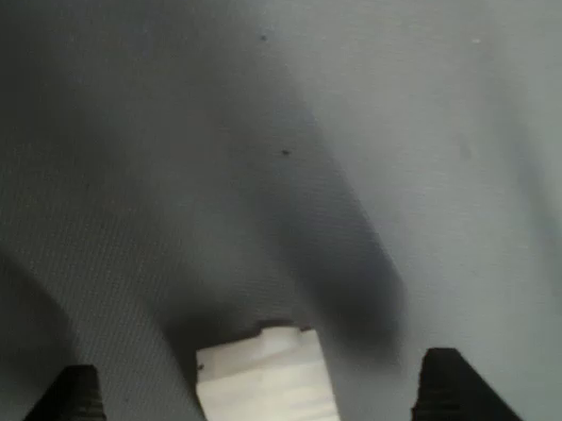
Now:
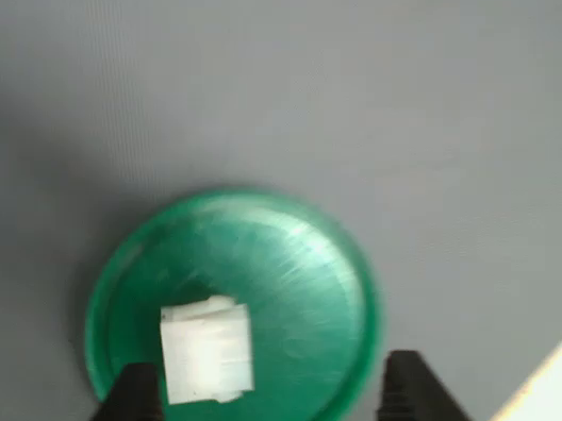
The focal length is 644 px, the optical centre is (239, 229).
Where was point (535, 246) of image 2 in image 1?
out of view
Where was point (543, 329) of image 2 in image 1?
out of view
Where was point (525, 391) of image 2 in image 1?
out of view
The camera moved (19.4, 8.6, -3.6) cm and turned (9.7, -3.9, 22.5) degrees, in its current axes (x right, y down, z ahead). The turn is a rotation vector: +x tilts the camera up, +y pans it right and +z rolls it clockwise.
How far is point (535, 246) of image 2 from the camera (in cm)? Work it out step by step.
Same point in image 1: out of view, so can't triangulate
Depth by eye: about 19.7 cm
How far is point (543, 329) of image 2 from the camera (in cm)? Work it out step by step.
Same point in image 1: out of view, so can't triangulate
Depth by eye: about 20.6 cm
